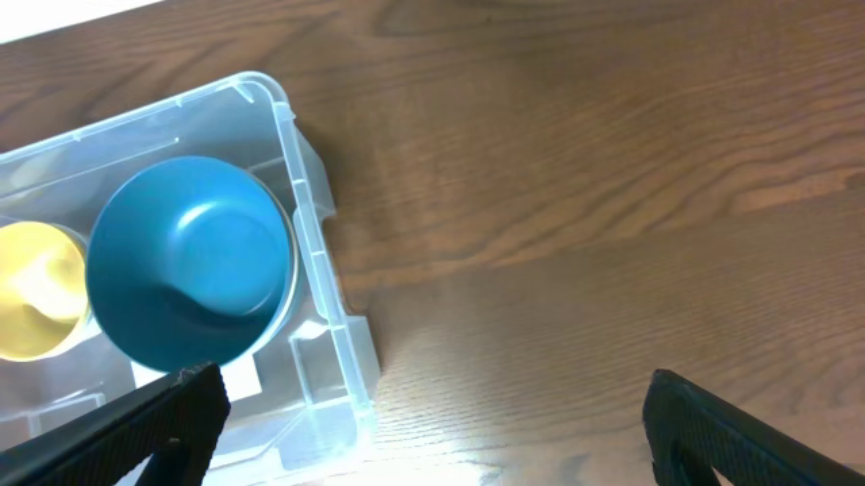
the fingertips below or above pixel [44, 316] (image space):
below
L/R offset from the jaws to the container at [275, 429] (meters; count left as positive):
+0.15
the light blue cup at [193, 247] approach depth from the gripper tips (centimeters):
28
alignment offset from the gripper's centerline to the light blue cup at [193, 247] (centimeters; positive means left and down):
(+21, +10)
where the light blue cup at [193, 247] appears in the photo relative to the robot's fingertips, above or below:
above
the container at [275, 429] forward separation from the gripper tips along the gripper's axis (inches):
9
